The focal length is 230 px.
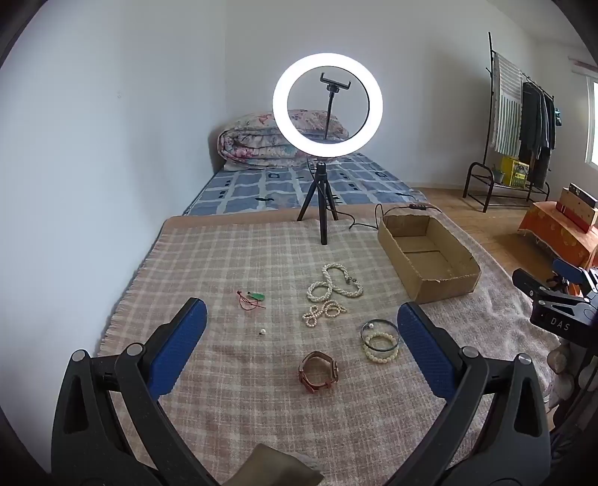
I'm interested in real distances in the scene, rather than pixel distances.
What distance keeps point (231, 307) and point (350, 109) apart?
167.6cm

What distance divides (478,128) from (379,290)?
7.737 ft

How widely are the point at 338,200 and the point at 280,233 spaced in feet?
1.101

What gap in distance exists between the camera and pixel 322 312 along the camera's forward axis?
389 mm

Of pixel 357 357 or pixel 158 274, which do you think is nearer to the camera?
pixel 357 357

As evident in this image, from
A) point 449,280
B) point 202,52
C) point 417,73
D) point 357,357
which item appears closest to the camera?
point 357,357

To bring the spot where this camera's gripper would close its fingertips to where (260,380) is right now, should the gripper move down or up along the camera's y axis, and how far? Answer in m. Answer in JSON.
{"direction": "down", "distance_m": 0.173}

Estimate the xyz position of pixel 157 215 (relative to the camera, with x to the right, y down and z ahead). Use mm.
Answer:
(-437, -63, 612)

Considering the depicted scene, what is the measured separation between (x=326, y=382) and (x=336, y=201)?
68.1 cm

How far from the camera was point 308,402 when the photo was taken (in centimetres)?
25.1

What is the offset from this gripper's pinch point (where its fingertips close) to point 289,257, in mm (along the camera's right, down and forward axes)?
(-23, 15, 400)

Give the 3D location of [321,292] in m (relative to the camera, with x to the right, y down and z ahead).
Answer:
(0.041, 0.109, 0.436)

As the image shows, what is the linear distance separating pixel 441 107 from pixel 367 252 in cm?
188.9

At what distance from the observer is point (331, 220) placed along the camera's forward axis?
682 mm

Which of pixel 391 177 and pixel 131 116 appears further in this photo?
pixel 391 177

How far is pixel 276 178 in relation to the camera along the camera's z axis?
108.4cm

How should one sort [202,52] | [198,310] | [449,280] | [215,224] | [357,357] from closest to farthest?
[198,310]
[357,357]
[449,280]
[215,224]
[202,52]

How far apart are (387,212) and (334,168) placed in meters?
0.623

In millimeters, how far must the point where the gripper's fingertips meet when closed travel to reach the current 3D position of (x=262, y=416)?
233

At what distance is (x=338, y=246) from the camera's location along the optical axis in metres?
0.565

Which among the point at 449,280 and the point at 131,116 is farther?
the point at 131,116

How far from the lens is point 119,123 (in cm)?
37.0

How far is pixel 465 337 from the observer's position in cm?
30.7

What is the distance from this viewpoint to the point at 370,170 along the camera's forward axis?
127.3 centimetres

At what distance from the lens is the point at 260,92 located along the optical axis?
1439mm

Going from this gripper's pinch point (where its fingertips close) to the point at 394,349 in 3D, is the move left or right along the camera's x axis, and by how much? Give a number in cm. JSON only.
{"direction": "right", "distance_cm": 15.1}

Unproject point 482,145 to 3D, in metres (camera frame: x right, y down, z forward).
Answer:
(1.915, -0.945, 1.707)
